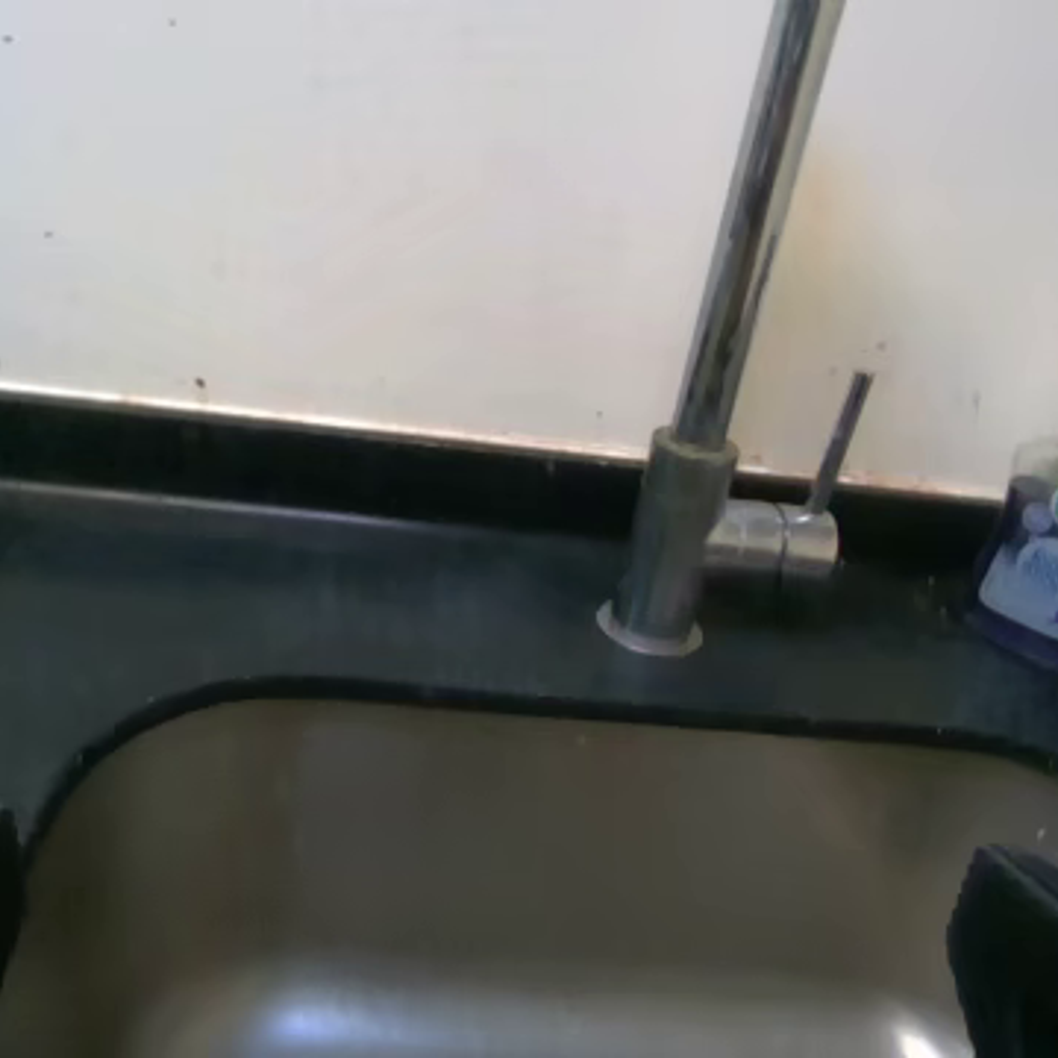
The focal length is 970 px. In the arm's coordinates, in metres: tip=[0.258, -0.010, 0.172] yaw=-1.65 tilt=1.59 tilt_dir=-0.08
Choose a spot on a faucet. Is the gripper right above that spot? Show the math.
Faucet: pixel (697, 530)
Spot straight below the gripper: below the image
Error right in the image ≈ 0.090 m
Error up in the image ≈ 0.281 m
Image right, in the arm's axes = (cos(yaw), sin(yaw)) = (cos(-1.65), sin(-1.65)) = (-0.079, -0.997)
Image up, in the arm's axes = (-sin(yaw), cos(yaw)) = (0.997, -0.079)
Move = error right × image right + error up × image up = 0.090 × (-0.079, -0.997) + 0.281 × (0.997, -0.079) = (0.273, -0.112) m
Target = tip + move = (0.258, -0.010) + (0.273, -0.112) = (0.531, -0.122) m
Length of the move = √(0.273² + (-0.112)²) = 0.295 m
Lined up (within 0.02 m)? 0.295 ≥ 0.02, so no
